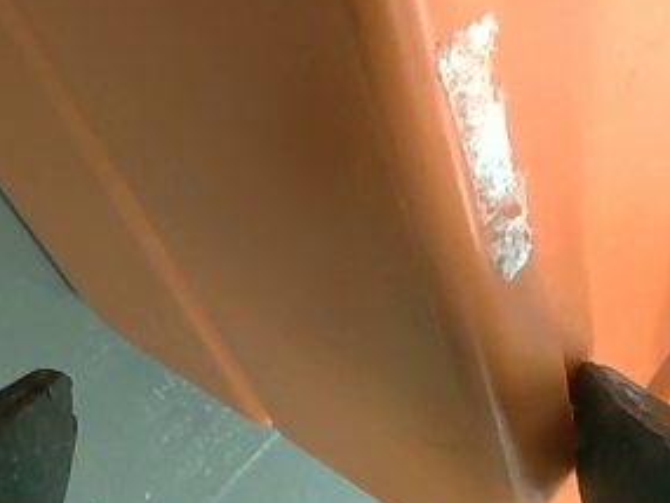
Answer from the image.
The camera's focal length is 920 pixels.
From the camera's viewpoint, is pixel x=283, y=358 closer in than pixel x=337, y=278? Write 1 for yes and 0 for no.
0

Report the depth value at pixel x=466, y=264.
10cm

Figure out whether pixel x=283, y=332 or pixel x=111, y=3 is nearer the camera.
pixel x=111, y=3

What distance is there between pixel x=283, y=358 and pixel x=558, y=106?
7cm

Checking: how far is pixel x=454, y=217 from my camera right now?
10cm

How far does pixel x=558, y=106 lie from the point of view of this shot?
11cm

